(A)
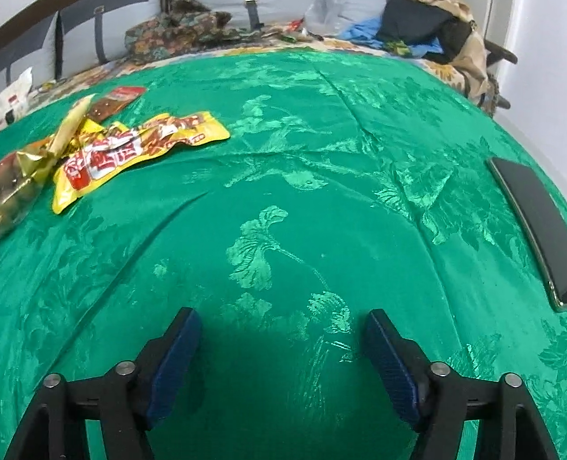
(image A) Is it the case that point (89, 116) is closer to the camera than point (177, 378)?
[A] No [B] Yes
A

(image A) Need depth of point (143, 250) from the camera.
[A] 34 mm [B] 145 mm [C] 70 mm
B

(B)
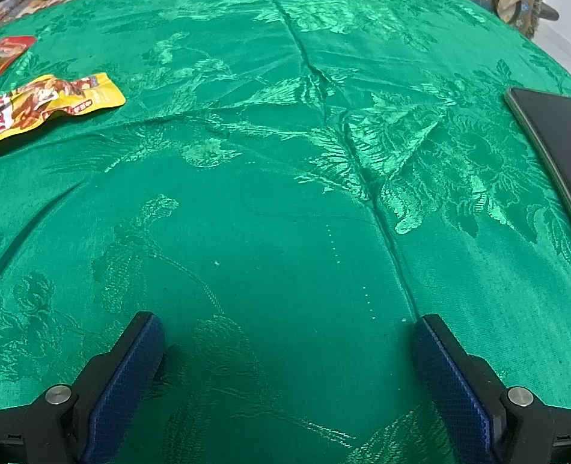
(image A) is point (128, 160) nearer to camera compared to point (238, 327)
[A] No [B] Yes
A

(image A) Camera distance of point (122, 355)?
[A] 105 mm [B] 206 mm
A

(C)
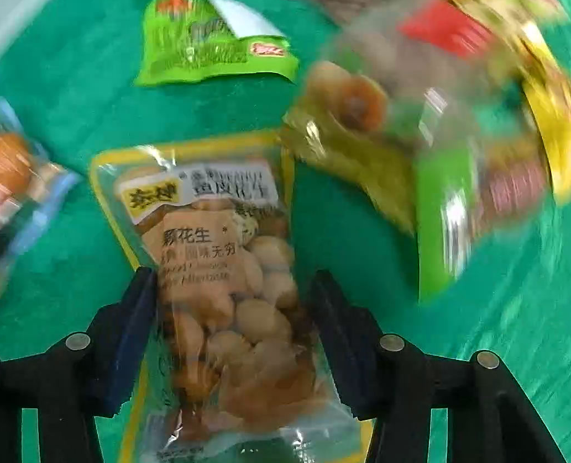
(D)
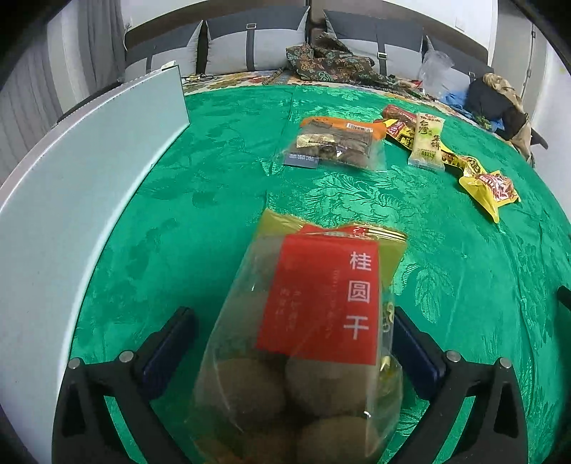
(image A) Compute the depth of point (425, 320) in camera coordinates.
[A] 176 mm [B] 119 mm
B

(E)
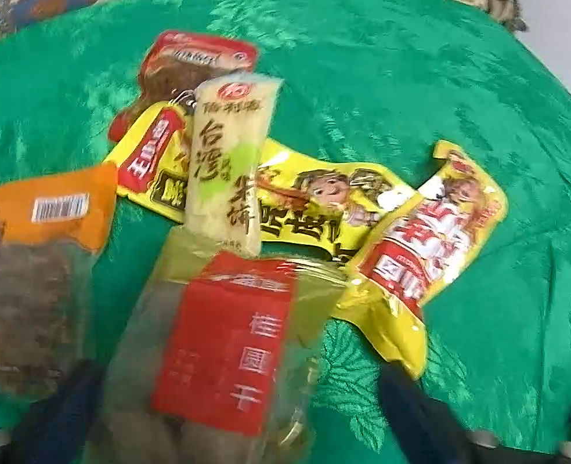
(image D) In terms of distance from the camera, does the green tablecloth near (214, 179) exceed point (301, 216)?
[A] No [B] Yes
B

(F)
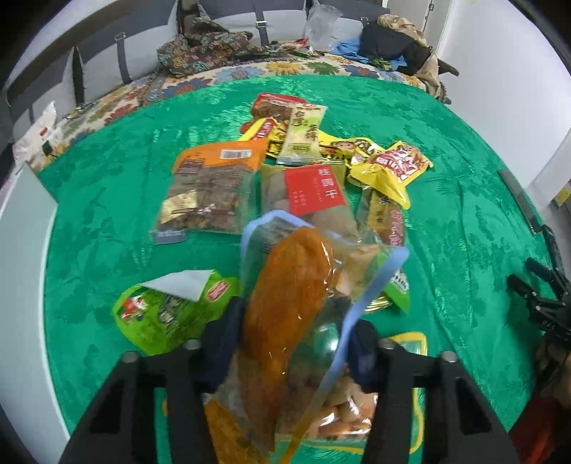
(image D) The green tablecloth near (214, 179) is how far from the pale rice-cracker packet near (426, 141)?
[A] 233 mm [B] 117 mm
A

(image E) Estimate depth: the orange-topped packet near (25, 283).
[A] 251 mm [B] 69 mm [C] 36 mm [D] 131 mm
D

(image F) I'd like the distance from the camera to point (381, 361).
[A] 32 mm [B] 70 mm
B

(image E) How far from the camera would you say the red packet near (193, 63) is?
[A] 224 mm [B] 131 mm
A

